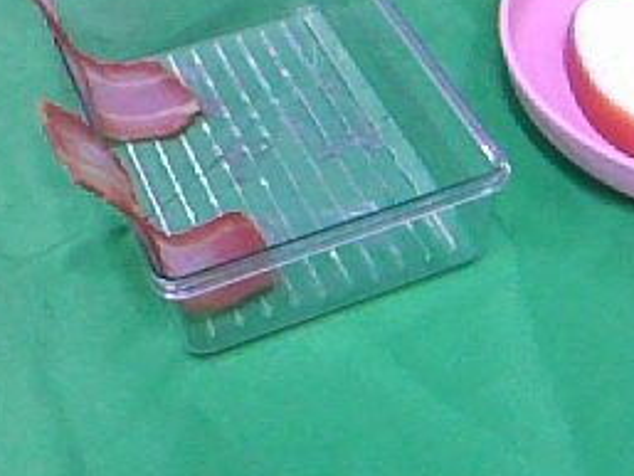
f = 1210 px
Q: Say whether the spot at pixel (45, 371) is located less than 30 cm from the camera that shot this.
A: no
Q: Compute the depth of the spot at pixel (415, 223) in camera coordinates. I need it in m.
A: 0.435 m
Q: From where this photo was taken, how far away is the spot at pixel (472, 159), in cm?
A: 44.9 cm
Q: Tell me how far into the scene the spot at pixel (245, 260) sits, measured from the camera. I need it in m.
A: 0.412 m
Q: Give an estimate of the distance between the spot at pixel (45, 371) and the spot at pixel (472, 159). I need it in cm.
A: 17.4 cm
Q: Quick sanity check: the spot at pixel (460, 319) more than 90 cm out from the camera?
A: no
